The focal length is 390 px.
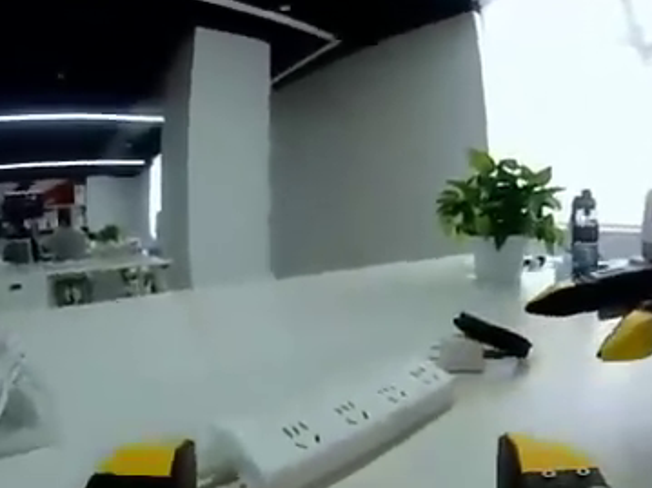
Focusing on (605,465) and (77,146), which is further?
(77,146)

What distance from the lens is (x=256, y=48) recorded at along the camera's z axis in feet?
9.695

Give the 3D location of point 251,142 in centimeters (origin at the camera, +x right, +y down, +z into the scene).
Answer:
(-60.1, -82.2, 299.7)

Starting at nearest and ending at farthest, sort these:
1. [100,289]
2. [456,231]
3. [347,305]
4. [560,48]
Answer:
[347,305] → [456,231] → [560,48] → [100,289]

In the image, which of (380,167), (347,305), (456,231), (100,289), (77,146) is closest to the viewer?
(347,305)

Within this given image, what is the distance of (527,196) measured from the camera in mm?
887

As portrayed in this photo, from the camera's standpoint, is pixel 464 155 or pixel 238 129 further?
pixel 238 129

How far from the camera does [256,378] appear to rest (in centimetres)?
39.2

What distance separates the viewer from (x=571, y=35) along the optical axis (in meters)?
1.846

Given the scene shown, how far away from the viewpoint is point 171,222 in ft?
9.609

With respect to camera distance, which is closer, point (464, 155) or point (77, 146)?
point (464, 155)

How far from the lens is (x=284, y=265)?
13.127ft

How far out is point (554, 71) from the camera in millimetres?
1981

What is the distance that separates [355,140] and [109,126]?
11.495 ft

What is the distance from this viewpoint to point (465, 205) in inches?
40.69

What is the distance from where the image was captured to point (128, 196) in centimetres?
469.5

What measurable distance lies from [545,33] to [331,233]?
2433 mm

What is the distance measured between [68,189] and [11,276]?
3.157 m

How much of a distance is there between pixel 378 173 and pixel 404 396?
2.872 meters

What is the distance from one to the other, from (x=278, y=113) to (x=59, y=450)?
4086 mm

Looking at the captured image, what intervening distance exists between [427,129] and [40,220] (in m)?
4.530

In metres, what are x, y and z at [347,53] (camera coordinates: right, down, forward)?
(0.186, -1.729, 3.182)

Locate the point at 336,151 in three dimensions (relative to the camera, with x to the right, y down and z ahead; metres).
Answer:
(0.094, -0.824, 3.361)
